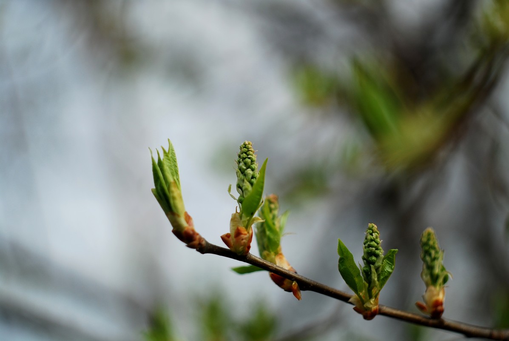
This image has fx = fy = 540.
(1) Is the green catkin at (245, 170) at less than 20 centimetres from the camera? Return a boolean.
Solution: true
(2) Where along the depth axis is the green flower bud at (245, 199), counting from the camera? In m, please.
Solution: 0.142 metres
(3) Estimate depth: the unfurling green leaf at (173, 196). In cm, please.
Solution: 14.3 centimetres
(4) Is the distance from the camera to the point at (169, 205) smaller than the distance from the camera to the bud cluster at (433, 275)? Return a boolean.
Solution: true
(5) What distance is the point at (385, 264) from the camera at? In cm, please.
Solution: 15.2 centimetres
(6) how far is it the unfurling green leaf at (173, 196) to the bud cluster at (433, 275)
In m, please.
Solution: 0.083 metres
